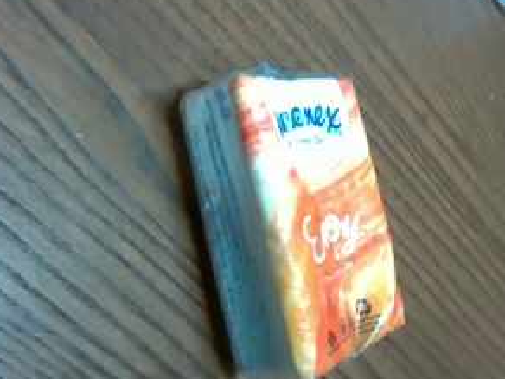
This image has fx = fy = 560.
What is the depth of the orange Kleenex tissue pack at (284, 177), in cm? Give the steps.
True span: about 7.4 cm
Endpoints: (260, 66), (328, 371)
Apparent span = sqrt((328 - 260)^2 + (371 - 66)^2) = 312 px
Distance from the camera = focal length * true span / apparent span = 560 * 7.4 / 312 = 13.3 cm
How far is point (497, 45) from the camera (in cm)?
31.0
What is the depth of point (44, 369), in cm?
11.6
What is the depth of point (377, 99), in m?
0.217
